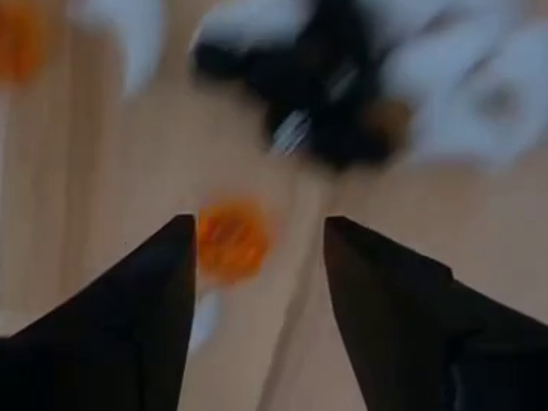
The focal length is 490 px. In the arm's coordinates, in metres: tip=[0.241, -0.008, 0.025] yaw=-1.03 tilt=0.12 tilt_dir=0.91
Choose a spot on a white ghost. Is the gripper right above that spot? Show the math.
White ghost: at (121, 5)
Where the gripper would land: (267, 200)
Offset right in the picture ≈ -0.037 m
Offset up in the picture ≈ 0.053 m
Picture right, in the arm's axes = (cos(yaw), sin(yaw)) = (cos(-1.03), sin(-1.03)) = (0.515, -0.857)
Picture up, in the arm's axes = (-sin(yaw), cos(yaw)) = (0.857, 0.515)
Move = offset right · picture right + offset up · picture up = -0.037 · (0.515, -0.857) + 0.053 · (0.857, 0.515) = (0.026, 0.059) m
Target = tip + move = (0.241, -0.008) + (0.026, 0.059) = (0.267, 0.051) m
Length of the move = √(0.026² + 0.059²) = 0.064 m
Lined up (within 0.02 m)? 0.064 ≥ 0.02, so no
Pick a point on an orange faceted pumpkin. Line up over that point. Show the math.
Orange faceted pumpkin: at (231, 228)
Where the gripper would land: (267, 200)
Offset right in the picture ≈ -0.010 m
Offset up in the picture ≈ -0.008 m
Picture right, in the arm's axes = (cos(yaw), sin(yaw)) = (cos(-1.03), sin(-1.03)) = (0.515, -0.857)
Picture up, in the arm's axes = (-sin(yaw), cos(yaw)) = (0.857, 0.515)
Move = offset right · picture right + offset up · picture up = -0.010 · (0.515, -0.857) + (-0.008) · (0.857, 0.515) = (-0.012, 0.004) m
Target = tip + move = (0.241, -0.008) + (-0.012, 0.004) = (0.229, -0.004) m
Length of the move = √((-0.012)² + 0.004²) = 0.013 m
Lined up before the move (within 0.02 m)? 0.013 < 0.02, so yes
